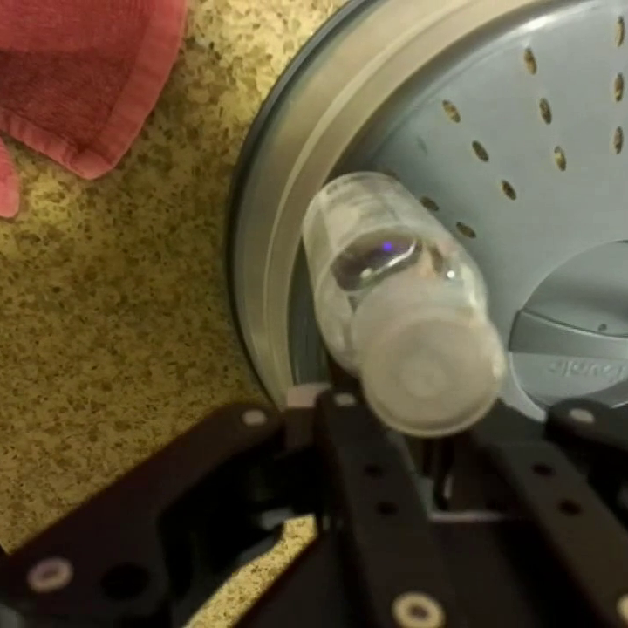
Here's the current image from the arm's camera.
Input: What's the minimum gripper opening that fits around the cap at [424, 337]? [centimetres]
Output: 2.4 cm.
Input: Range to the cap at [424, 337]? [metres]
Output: 0.110 m.
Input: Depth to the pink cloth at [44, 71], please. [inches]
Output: 9.9 in.
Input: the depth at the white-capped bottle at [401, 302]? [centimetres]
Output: 11.6 cm.
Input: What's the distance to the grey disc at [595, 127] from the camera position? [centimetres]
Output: 18.3 cm.
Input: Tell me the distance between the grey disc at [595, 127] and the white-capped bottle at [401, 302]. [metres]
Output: 0.109 m.
